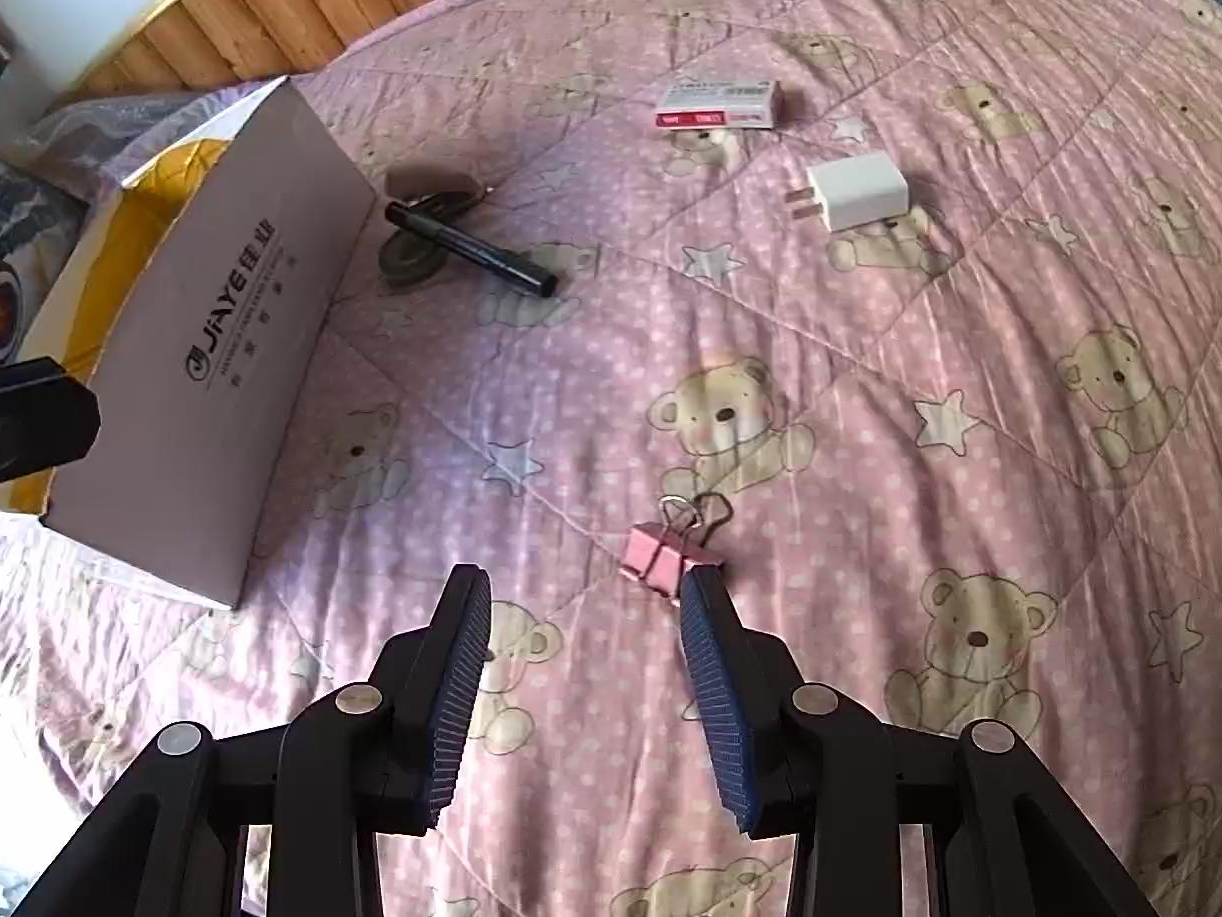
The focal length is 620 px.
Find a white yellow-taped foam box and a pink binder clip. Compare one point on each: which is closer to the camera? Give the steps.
White yellow-taped foam box: at (189, 300), depth ≈ 26.0 cm
Pink binder clip: at (661, 552), depth ≈ 20.6 cm
Compare the depths: 20.6 < 26.0
Closer: pink binder clip
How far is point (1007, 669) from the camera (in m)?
0.152
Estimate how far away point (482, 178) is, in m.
0.375
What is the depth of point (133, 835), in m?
0.048
